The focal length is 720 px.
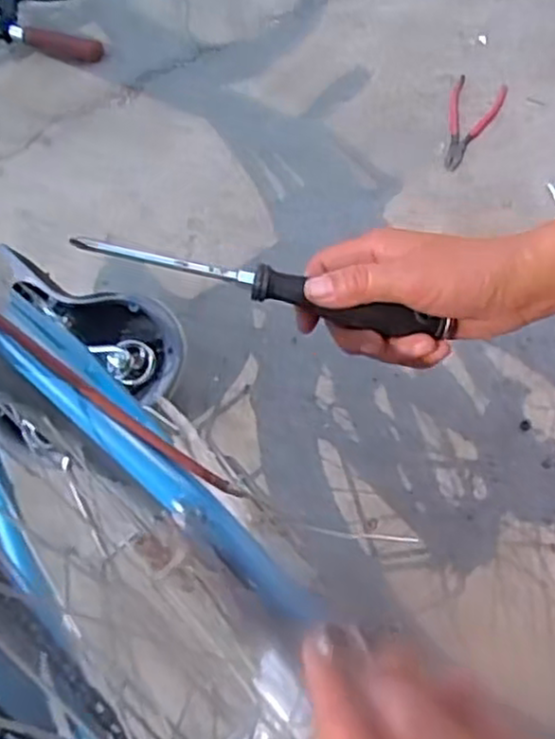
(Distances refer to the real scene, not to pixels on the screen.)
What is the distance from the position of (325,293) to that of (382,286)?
31mm

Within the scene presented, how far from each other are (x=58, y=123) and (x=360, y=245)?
0.734 metres

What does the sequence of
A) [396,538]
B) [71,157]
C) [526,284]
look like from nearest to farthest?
[526,284]
[396,538]
[71,157]

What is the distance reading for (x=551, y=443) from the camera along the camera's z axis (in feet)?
2.499

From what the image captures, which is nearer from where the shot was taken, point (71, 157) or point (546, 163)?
point (546, 163)

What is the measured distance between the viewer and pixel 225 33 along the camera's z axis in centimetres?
99.7

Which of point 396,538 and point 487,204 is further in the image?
point 487,204

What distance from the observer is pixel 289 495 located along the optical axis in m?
0.784

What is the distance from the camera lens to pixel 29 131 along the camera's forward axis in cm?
99.3

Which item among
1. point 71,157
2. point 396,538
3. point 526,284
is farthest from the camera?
point 71,157

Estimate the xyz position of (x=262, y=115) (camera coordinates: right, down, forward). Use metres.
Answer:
(-0.019, -0.345, 0.949)

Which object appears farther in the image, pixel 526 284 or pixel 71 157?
pixel 71 157

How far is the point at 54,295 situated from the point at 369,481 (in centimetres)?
37.9

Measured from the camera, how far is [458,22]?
94.4 cm

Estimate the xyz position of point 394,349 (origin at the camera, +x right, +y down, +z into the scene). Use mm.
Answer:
(69, -13, 415)

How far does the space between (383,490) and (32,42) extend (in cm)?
78.3

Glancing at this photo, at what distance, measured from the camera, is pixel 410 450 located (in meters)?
0.788

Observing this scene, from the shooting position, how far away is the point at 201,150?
0.940 metres

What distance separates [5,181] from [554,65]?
752 millimetres

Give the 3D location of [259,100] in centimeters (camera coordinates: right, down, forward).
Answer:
(-2.3, -37.1, 95.9)

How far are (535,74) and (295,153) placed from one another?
1.123ft

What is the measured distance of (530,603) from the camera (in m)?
0.717

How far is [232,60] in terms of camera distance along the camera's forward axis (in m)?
0.980
